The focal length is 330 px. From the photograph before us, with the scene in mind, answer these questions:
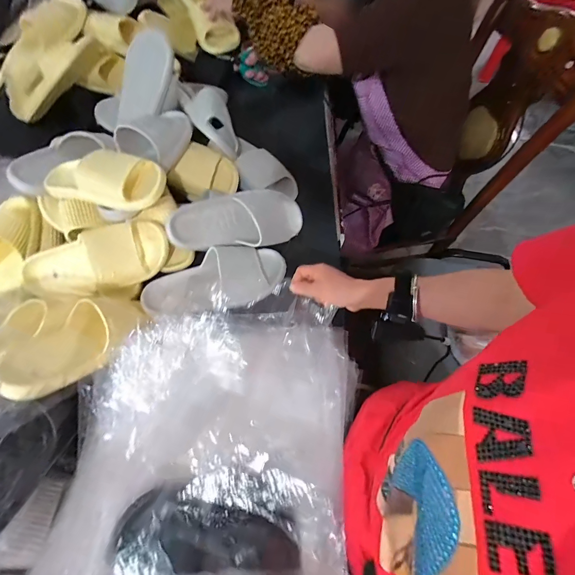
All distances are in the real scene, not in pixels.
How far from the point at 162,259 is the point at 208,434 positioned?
1.064ft

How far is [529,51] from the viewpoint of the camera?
0.81 meters

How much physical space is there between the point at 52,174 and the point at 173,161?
22.0 centimetres

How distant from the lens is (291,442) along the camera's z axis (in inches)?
18.06

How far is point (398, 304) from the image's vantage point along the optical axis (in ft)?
1.46

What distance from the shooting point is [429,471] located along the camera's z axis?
0.640 feet

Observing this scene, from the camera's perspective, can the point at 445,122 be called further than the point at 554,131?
Yes

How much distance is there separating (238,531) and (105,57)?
1060 mm

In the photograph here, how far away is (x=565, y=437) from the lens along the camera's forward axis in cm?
15.4

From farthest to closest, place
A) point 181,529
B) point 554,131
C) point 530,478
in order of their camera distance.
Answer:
point 554,131 → point 181,529 → point 530,478

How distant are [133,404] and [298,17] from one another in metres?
0.78

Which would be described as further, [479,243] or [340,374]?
[479,243]

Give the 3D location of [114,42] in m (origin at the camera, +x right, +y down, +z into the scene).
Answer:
(-0.439, -0.622, 0.846)

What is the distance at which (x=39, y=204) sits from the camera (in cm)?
63.9

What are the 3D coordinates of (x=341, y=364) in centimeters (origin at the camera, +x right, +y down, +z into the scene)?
(8.1, 11.3, 49.4)

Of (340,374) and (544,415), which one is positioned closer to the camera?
(544,415)

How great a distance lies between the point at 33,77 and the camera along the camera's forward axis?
76.3 centimetres

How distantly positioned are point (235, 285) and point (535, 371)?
1.514 feet

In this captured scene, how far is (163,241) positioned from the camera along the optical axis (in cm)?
60.6

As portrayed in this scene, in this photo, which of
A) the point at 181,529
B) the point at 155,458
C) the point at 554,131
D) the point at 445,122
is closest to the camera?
the point at 181,529

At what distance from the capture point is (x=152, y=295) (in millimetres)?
605

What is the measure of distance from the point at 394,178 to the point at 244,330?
667mm

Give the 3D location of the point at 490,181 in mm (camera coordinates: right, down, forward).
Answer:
(572, -298, 940)
